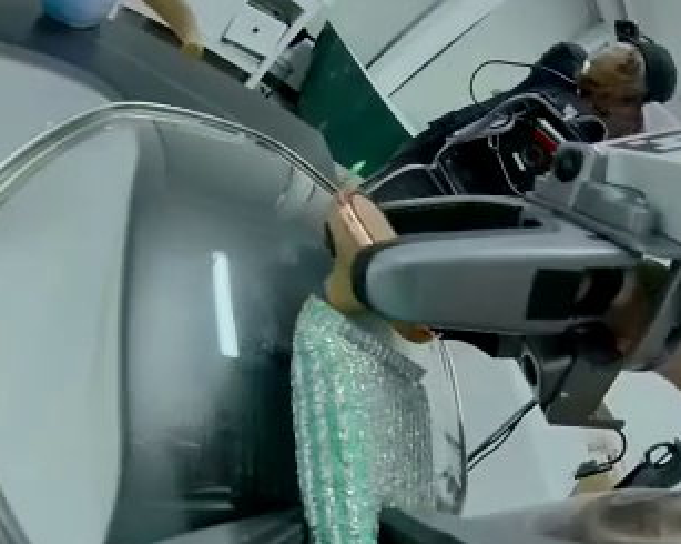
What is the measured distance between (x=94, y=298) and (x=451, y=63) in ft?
11.526

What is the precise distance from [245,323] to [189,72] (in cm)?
22.8

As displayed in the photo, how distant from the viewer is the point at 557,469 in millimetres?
1118

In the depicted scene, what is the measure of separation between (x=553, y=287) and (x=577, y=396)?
0.305 ft

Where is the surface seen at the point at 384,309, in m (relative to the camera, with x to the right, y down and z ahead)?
(0.015, 0.012, 0.110)

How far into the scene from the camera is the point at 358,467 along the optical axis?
0.092m

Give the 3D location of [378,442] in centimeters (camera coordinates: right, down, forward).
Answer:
(1.4, 6.1, 10.9)

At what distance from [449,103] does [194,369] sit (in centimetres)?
368.9

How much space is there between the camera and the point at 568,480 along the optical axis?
3.870 ft

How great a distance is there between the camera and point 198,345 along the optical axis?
0.135m

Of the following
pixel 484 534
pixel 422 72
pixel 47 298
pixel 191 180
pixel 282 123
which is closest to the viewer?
pixel 484 534

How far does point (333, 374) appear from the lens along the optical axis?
110 mm

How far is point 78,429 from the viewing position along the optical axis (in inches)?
3.29

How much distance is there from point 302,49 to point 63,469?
2804mm

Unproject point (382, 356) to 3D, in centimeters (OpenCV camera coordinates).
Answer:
(1.7, 3.4, 13.2)

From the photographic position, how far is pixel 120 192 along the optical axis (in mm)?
149

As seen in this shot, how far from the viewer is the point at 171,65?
0.798 ft

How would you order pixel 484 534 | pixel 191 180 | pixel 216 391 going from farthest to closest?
1. pixel 191 180
2. pixel 216 391
3. pixel 484 534

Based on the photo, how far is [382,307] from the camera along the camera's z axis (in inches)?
4.31

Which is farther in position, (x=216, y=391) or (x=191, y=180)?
(x=191, y=180)

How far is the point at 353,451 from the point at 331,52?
2560 millimetres

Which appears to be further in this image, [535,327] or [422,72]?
[422,72]

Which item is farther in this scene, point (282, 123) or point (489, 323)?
point (282, 123)
